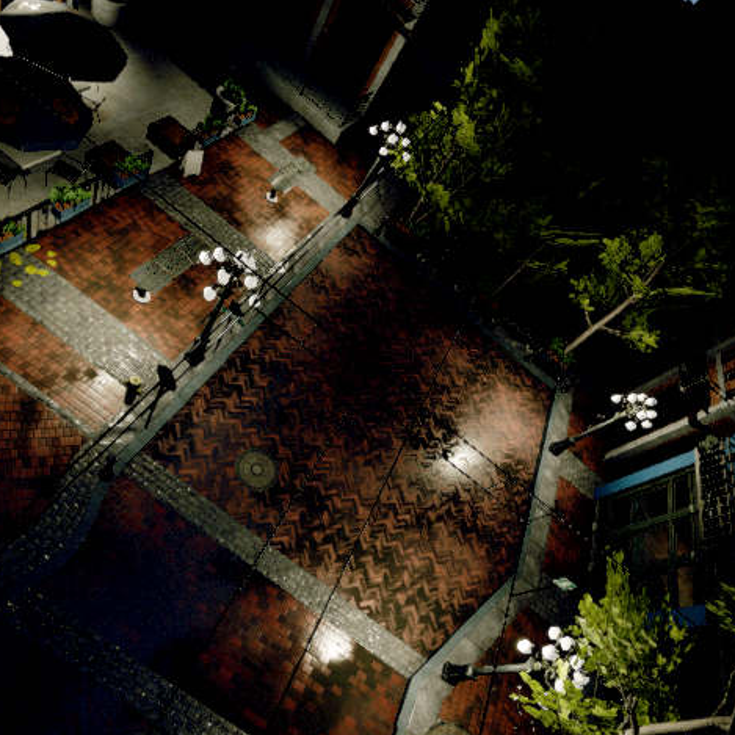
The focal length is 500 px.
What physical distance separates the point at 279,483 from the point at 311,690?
4313mm

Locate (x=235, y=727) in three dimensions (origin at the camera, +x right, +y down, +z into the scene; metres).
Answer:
(-2.39, 6.53, 8.55)

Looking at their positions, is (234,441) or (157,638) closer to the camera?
(157,638)

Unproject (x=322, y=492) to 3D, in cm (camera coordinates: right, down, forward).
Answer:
(-113, 308, 1201)

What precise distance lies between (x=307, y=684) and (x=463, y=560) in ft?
17.4

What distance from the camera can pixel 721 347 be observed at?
58.5 ft

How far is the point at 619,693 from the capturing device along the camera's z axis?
7.06 metres

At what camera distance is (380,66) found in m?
20.3

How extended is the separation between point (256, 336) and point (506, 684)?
35.1 feet

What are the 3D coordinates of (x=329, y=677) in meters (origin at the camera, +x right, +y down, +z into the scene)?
(-0.78, 6.37, 9.84)

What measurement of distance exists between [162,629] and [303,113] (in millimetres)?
18551

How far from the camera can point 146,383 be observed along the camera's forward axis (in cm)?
1100

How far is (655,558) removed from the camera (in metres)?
13.8

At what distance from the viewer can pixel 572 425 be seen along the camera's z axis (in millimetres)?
18781

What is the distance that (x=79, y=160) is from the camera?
13.3m

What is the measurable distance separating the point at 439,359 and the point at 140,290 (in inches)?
374

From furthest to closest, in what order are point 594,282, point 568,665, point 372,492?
point 594,282 > point 372,492 > point 568,665

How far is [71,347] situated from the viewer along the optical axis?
10541 millimetres

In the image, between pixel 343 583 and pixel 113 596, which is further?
pixel 343 583

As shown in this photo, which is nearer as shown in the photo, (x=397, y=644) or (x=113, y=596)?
(x=113, y=596)

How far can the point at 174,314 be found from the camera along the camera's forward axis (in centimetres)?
1237

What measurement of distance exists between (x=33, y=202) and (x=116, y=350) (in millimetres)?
4372

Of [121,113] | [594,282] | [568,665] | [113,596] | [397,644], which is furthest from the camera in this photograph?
[594,282]
